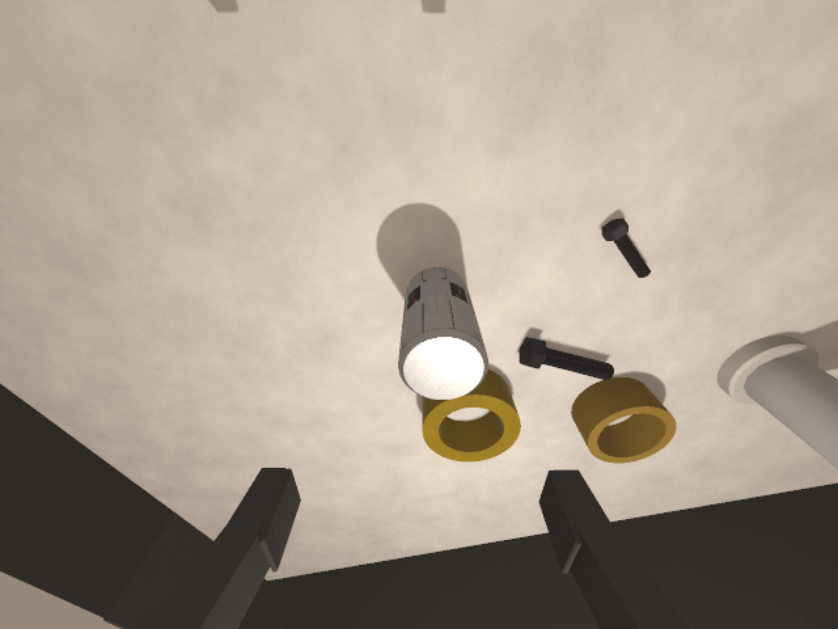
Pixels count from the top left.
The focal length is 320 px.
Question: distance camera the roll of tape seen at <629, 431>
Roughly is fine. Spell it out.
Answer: Forty-one centimetres

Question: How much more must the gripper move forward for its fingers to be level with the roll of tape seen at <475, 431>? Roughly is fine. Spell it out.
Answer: Twenty-two centimetres

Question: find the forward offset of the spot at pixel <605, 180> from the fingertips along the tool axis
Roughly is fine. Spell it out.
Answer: Twenty-four centimetres

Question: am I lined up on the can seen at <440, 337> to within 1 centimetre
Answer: No

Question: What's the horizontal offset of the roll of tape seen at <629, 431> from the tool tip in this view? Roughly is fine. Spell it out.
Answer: Twenty-seven centimetres to the right

